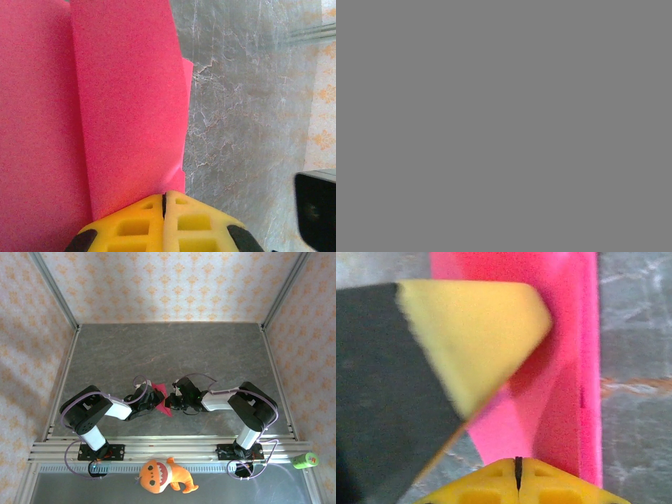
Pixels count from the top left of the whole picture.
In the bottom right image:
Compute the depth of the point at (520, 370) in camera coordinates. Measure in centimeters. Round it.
10 centimeters

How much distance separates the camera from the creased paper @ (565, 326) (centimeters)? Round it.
8 centimeters

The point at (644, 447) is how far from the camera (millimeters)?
74 millimeters

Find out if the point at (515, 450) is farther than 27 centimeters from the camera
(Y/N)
N

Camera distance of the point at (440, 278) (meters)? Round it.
0.13 meters

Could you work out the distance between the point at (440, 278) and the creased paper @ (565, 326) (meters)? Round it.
0.08 meters

